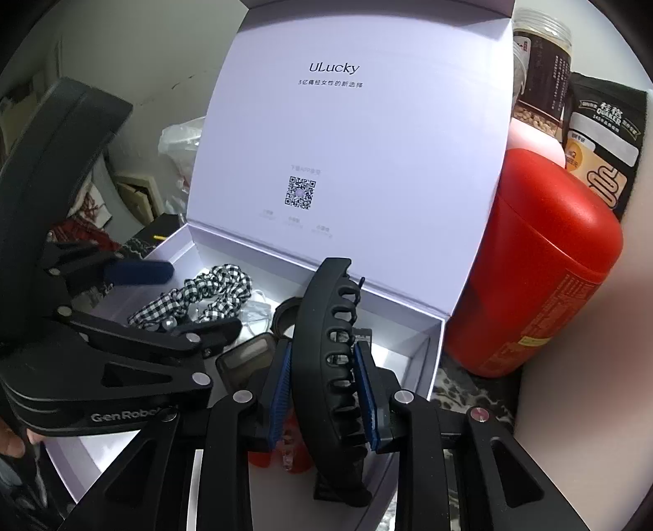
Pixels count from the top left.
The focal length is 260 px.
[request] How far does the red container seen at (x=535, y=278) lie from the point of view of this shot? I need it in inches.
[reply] 3.9 inches
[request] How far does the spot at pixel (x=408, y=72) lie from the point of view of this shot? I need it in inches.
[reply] 4.5 inches
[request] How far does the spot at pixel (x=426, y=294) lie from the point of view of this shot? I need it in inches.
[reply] 5.5 inches
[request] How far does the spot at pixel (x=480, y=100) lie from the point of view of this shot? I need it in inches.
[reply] 4.1 inches
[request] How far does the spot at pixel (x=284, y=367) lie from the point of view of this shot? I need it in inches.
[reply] 3.7 inches
